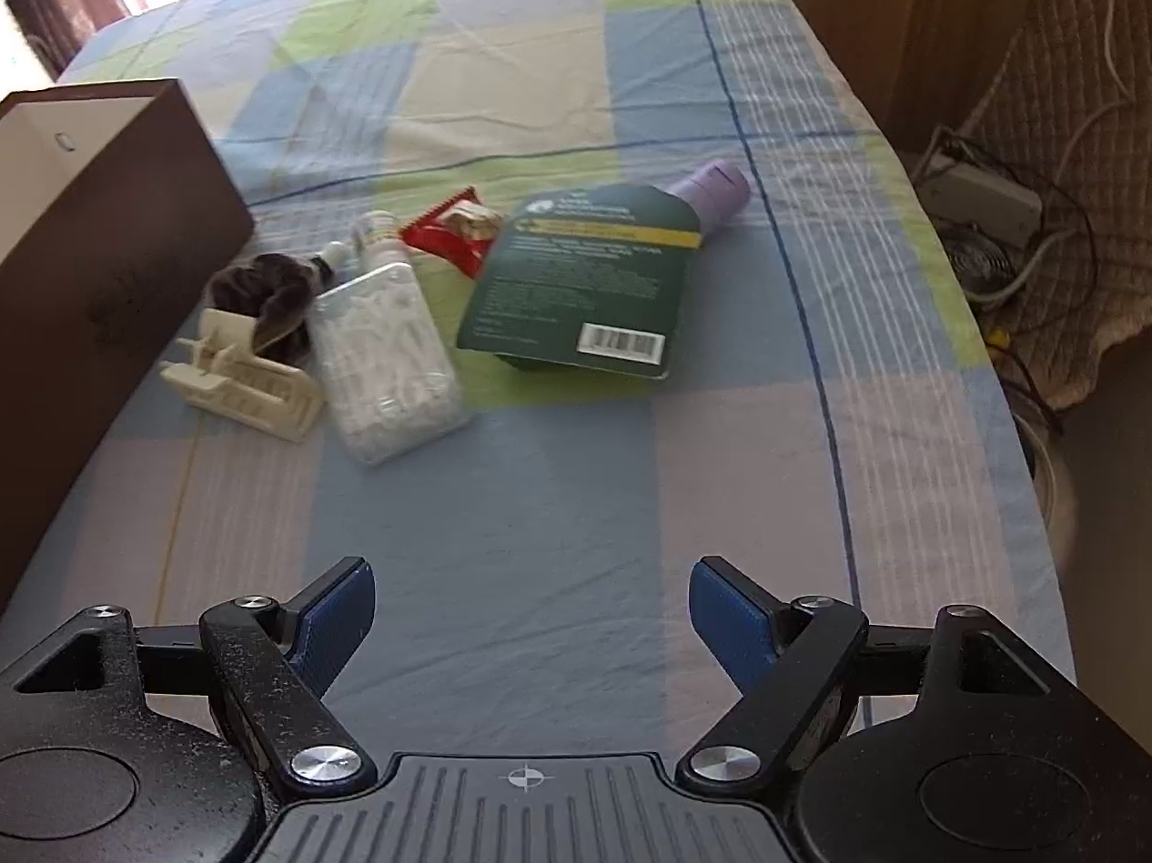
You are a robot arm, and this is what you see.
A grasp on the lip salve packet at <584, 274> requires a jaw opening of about 9.0 cm.
